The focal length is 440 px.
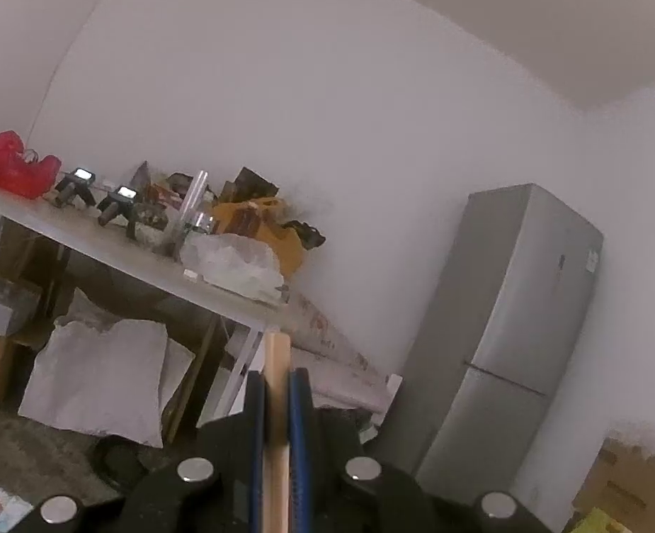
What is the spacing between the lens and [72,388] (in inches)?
46.98

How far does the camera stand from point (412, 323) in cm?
231.5

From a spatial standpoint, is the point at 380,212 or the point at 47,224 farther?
the point at 380,212

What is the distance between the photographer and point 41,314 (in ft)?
4.05

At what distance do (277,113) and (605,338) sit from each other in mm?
1968

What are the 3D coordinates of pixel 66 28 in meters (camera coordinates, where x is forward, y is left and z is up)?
(1.796, 1.358, 1.322)

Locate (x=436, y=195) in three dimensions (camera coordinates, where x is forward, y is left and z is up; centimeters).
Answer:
(231.8, -60.1, 38.7)

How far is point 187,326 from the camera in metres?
1.67

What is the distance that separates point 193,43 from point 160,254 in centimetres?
146.9

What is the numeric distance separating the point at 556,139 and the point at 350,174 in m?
1.48

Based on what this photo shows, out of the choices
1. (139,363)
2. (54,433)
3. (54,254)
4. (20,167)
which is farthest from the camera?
(54,254)

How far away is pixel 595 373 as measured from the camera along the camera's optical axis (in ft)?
5.76

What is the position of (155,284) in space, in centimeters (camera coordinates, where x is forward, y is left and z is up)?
(91.7, 38.1, -3.9)

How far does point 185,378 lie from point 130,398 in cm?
24.2

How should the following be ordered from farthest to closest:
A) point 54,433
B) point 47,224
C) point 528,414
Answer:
point 528,414 > point 54,433 > point 47,224

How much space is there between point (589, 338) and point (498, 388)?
0.58 metres

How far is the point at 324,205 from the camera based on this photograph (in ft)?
7.12

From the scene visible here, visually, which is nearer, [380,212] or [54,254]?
[54,254]

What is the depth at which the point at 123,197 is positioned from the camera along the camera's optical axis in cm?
130.3

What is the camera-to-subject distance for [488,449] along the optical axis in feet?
5.95

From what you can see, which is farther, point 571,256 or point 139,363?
point 571,256

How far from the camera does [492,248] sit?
1979 mm

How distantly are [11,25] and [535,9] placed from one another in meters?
2.69
